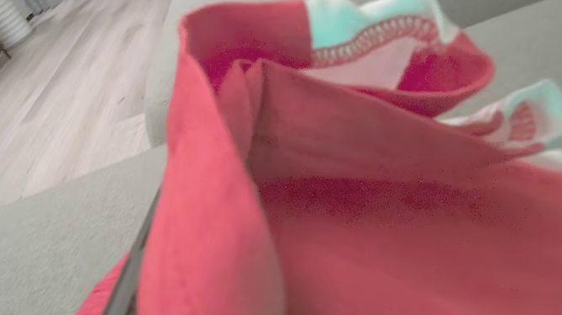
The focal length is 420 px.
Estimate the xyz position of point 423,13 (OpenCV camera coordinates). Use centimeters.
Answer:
(3.5, -3.6, 11.2)

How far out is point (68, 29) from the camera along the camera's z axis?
2.403 meters

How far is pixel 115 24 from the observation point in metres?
2.035

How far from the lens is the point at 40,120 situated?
1.484m

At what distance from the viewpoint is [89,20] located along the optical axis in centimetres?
229.6

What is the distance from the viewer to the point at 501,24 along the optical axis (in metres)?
0.281

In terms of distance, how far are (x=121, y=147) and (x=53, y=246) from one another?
0.877 meters

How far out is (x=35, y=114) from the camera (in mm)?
1551

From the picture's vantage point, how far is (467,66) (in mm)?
114

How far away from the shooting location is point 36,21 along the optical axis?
10.137ft

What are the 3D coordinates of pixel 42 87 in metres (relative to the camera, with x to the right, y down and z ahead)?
(-1.116, -0.335, 1.783)

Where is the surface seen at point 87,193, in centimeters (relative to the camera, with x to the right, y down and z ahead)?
(-15.2, 2.9, 30.8)

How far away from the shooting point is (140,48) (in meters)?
1.604

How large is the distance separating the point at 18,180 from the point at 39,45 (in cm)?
162.4
